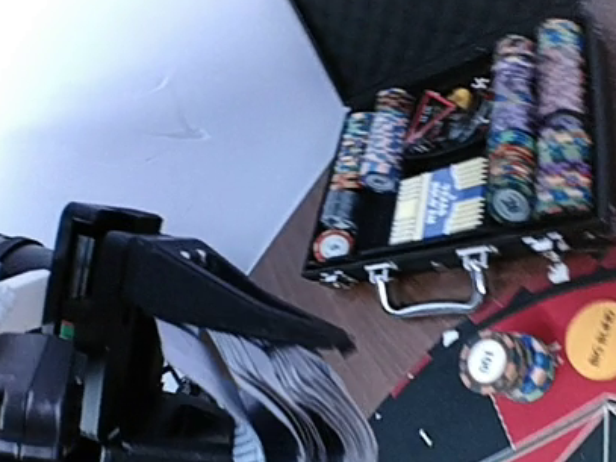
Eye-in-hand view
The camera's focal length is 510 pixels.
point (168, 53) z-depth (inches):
22.6
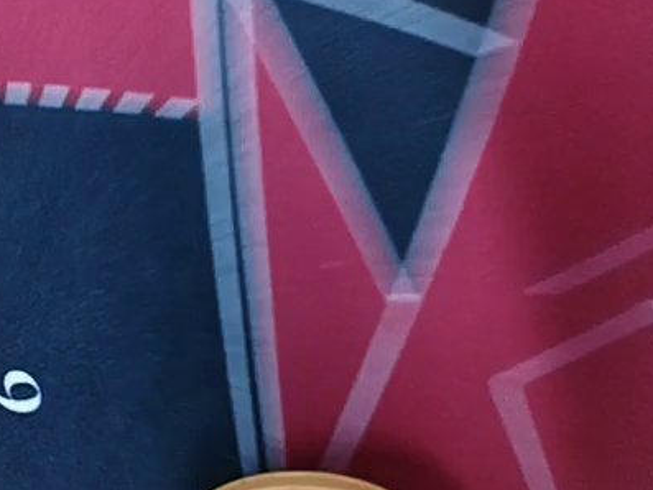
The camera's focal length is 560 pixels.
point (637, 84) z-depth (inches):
3.1
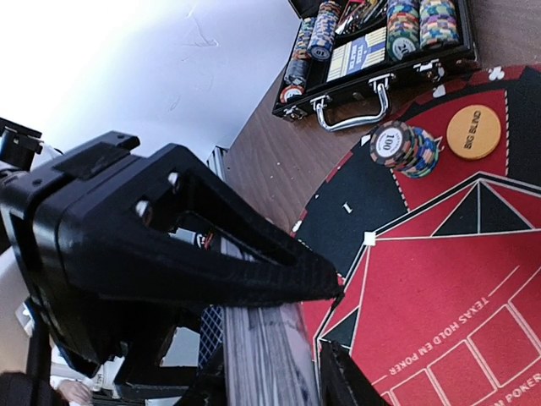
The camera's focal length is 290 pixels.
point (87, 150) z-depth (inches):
3.3
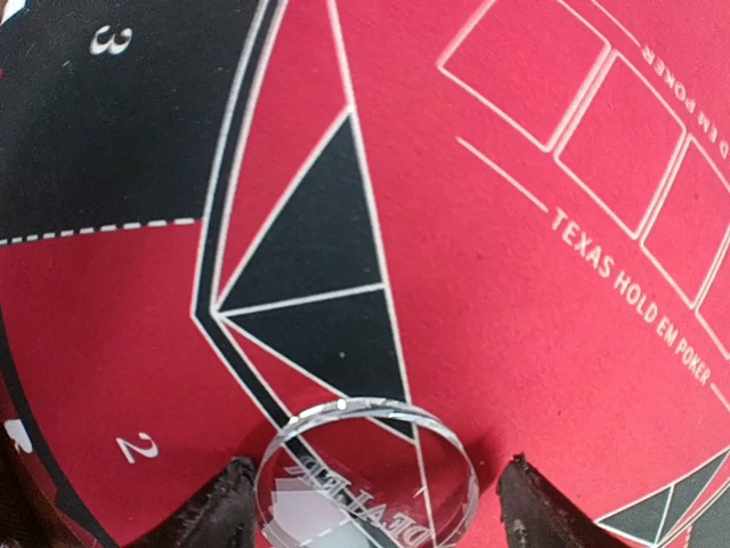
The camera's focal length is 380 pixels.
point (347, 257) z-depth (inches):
3.4
